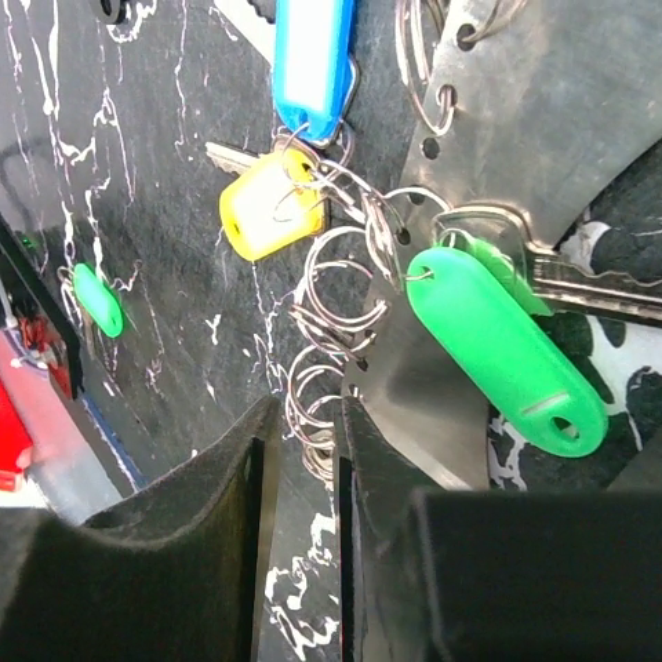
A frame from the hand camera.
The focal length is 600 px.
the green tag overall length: 1.9 inches
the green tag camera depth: 4.4 inches
